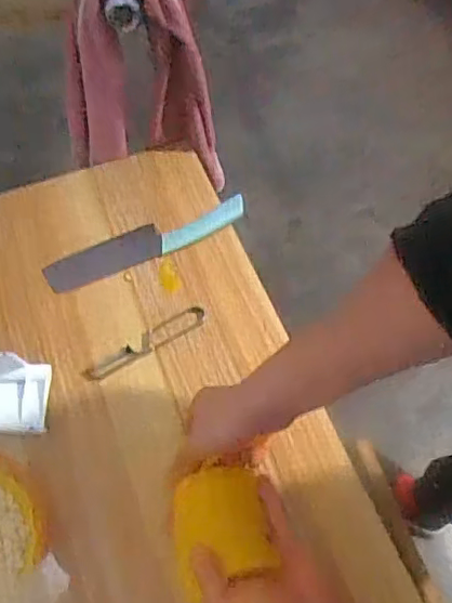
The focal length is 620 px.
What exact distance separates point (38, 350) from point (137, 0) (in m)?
0.40

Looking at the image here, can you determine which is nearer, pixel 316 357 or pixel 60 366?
pixel 316 357

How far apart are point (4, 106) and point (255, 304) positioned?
79.2 centimetres

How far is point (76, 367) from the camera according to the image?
70.2 centimetres

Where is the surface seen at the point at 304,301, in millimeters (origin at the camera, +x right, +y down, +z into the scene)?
(208, -1, 1681)

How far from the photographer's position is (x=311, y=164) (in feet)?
6.23

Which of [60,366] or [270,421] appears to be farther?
[60,366]

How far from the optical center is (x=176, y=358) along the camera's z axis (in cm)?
71.5

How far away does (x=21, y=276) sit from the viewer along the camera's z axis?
0.75 m

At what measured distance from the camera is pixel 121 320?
2.380 ft

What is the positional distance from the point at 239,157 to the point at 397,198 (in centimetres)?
47.5

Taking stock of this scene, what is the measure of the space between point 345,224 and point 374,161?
0.962ft

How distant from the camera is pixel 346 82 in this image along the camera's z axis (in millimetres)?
1921

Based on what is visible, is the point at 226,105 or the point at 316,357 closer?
the point at 316,357

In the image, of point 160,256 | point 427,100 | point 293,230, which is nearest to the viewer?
point 160,256

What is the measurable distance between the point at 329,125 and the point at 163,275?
1317mm

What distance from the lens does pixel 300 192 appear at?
73.22 inches

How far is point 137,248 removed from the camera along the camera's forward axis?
2.551 feet

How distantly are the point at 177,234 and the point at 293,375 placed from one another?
303 mm

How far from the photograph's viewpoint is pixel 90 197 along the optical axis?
2.693ft

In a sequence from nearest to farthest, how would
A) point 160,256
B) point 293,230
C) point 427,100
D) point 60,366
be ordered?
point 60,366
point 160,256
point 293,230
point 427,100

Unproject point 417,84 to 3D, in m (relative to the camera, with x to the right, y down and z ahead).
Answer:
(0.575, -0.653, 1.923)

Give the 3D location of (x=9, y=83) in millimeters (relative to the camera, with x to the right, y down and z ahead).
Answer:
(-423, -425, 1172)
